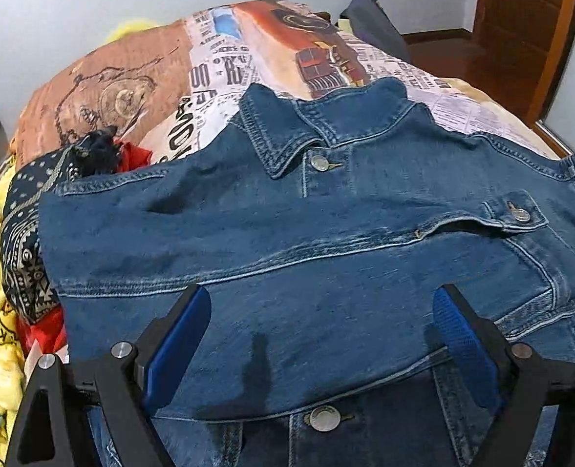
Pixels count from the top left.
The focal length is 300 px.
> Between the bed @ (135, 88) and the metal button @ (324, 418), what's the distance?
approx. 598 mm
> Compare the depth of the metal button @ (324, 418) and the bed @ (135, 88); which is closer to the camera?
the metal button
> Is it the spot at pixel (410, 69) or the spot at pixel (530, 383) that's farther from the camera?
the spot at pixel (410, 69)
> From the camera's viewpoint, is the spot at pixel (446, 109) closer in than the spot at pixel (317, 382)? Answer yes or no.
no
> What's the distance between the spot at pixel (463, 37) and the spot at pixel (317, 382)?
approx. 2384 mm
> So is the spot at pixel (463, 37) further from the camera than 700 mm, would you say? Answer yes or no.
yes
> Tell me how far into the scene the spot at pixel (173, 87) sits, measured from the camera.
approx. 434 mm
